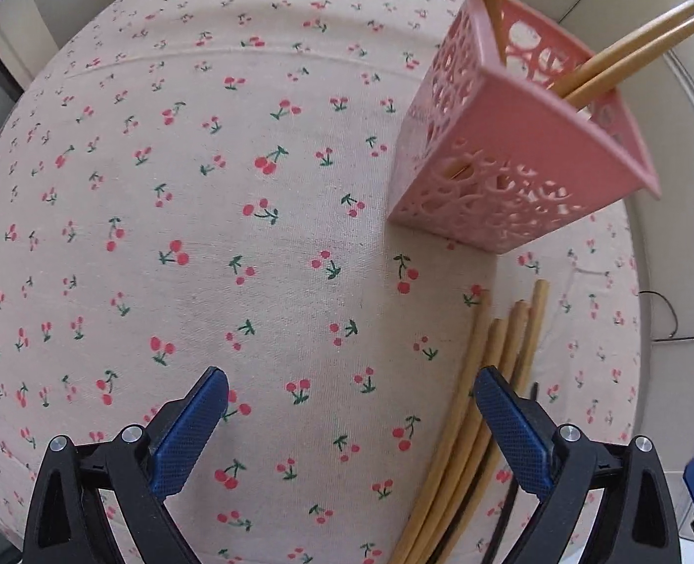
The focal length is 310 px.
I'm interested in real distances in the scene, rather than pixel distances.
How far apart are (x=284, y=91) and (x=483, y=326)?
17.3 cm

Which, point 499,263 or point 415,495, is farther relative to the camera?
point 499,263

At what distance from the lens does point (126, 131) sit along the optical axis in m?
0.132

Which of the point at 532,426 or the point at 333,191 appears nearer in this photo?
the point at 532,426

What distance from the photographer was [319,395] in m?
0.129

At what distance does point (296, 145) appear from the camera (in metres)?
0.147

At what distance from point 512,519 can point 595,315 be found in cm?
15.3

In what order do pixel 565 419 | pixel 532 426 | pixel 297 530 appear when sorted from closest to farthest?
1. pixel 532 426
2. pixel 297 530
3. pixel 565 419

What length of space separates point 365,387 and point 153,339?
10.1cm

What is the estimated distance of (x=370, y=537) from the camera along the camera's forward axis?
0.119 m

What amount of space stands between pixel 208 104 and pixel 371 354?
0.165 metres

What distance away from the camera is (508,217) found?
11.3 centimetres

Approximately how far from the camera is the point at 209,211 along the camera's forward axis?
134 millimetres

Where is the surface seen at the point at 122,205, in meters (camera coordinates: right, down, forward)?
(-0.119, -0.041, 0.126)

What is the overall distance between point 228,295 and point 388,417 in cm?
9.2

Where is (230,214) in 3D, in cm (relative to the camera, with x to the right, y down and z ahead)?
(-5.5, -3.2, 13.5)

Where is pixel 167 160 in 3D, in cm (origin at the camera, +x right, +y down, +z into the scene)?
(-9.6, -6.5, 13.4)

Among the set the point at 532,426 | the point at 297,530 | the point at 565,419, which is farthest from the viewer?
the point at 565,419

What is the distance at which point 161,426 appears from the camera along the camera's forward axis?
2.74 inches

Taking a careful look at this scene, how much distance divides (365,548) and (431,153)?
18.7cm

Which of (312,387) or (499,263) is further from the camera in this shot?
(499,263)

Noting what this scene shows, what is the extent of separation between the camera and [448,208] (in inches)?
4.72

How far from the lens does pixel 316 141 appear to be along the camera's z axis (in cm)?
14.9
